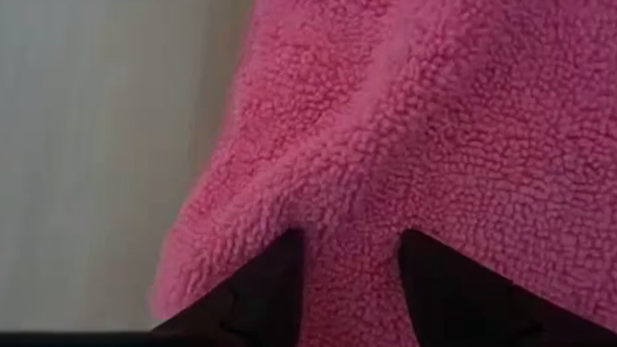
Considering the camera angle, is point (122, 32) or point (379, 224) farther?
point (122, 32)

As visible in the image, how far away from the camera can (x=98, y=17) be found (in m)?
0.136

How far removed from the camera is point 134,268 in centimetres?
12.7

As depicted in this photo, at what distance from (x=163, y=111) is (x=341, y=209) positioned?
0.205 feet

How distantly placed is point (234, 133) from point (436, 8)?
0.200 feet

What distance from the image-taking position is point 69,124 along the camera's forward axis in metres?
0.136

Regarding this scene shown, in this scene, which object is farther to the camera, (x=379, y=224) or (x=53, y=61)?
(x=53, y=61)

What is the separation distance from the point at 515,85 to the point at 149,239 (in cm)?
11.0

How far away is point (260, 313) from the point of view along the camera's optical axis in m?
0.063

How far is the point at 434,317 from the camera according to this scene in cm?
8.2

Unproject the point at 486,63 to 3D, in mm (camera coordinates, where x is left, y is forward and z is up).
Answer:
(-45, 107, 28)

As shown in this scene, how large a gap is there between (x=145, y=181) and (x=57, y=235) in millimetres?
35

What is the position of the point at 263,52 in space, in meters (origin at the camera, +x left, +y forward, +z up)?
(0.012, 0.118, 0.033)

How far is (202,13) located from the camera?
0.128 meters

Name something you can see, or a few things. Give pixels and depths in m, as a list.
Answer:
- pink towel (350, 222): 0.106 m

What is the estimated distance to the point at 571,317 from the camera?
0.203ft

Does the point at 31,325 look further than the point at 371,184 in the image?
Yes

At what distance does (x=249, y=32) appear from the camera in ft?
0.401
